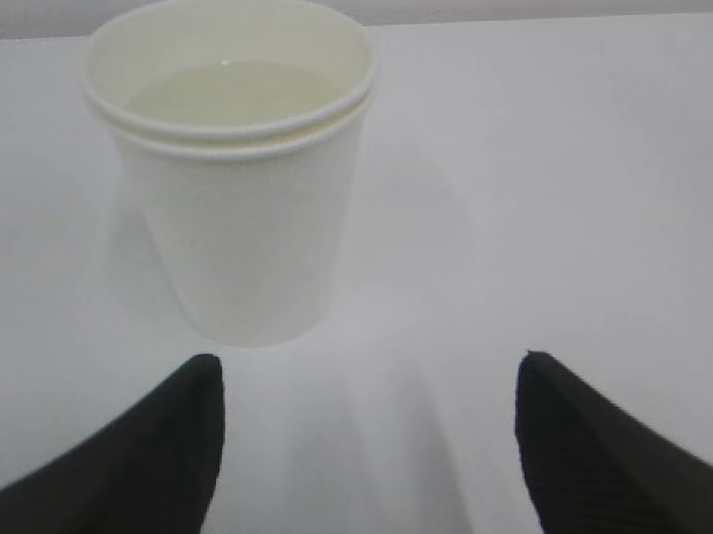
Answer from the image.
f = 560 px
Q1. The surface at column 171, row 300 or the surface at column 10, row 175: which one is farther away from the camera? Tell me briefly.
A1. Probably the surface at column 10, row 175.

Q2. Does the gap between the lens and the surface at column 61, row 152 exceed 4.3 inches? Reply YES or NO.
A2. YES

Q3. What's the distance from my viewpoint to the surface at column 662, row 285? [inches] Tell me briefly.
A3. The surface at column 662, row 285 sits about 8.3 inches away.

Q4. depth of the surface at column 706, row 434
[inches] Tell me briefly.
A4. 6.6 inches.

